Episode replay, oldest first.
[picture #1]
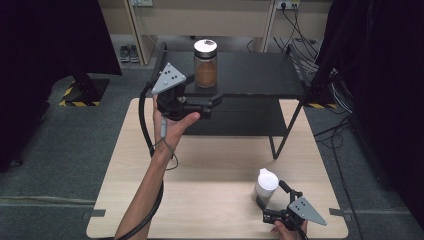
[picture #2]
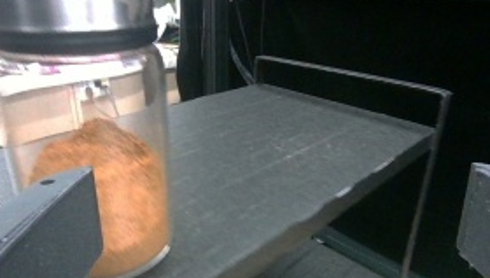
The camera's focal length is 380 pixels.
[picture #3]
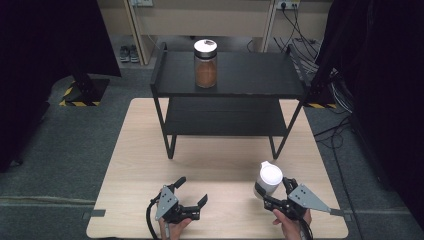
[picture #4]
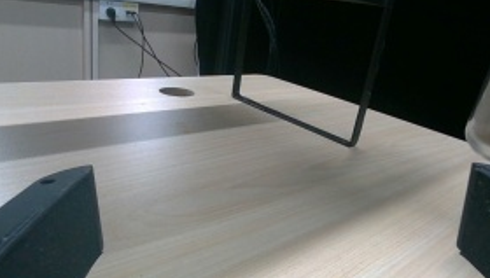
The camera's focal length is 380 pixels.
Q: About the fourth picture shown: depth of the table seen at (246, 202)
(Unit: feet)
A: Roughly 1 ft.
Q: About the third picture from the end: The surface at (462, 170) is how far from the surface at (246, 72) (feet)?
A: Roughly 3 ft.
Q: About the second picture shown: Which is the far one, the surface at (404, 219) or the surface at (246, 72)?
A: The surface at (246, 72).
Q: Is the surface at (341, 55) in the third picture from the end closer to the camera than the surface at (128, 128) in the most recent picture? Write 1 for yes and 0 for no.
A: 0
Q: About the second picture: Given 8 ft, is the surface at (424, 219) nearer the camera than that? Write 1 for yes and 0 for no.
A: 1
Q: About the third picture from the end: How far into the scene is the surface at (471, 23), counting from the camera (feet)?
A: Roughly 3 ft.
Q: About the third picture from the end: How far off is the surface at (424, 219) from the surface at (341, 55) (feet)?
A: Roughly 2 ft.
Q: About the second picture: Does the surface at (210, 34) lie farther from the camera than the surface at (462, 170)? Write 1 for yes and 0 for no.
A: 1
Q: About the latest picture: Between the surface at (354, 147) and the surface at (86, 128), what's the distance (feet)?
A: Roughly 1 ft.
